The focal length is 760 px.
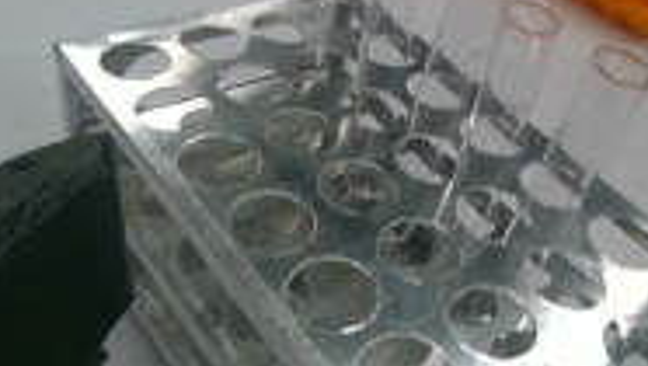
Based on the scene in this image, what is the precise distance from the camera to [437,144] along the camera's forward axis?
199 millimetres

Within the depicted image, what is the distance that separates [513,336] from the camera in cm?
15.4

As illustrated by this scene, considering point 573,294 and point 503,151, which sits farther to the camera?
point 503,151

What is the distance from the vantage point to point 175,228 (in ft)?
0.648

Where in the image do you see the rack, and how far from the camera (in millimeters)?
(412, 305), 157 millimeters

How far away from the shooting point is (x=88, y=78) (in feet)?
0.672

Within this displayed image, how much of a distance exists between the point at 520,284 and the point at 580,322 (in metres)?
0.015

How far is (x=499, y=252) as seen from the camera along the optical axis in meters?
0.172

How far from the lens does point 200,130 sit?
0.193 m

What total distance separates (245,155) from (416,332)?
0.063m

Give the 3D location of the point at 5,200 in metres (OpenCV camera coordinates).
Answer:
(-0.030, 0.002, 0.076)

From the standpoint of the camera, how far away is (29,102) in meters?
0.310

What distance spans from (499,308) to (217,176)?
7.2 cm

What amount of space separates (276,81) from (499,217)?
0.073 m

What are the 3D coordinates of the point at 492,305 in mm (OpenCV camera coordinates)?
(36, 26, 159)

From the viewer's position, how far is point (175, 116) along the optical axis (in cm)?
19.6

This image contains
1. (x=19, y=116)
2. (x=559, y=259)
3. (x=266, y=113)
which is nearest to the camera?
(x=559, y=259)

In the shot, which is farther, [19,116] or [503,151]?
[19,116]
